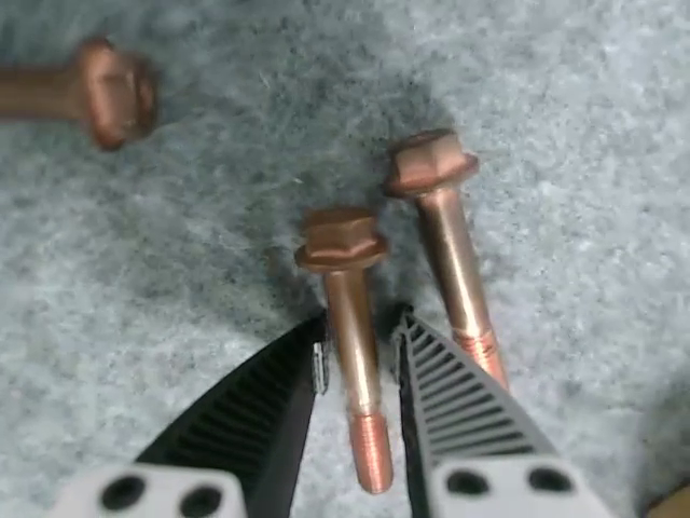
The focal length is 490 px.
the spot at (527, 104) distance from viewpoint - 11.3 cm
nearer of the spot at (608, 221) and the spot at (97, 127) - The spot at (97, 127)
depth reading for the spot at (108, 390) - 11.3 cm
the spot at (591, 379) depth (from camera) - 13.6 cm
far object the spot at (122, 477) vs the spot at (340, 298) - The spot at (340, 298)
range the spot at (122, 477) to the spot at (527, 104) - 11.1 cm
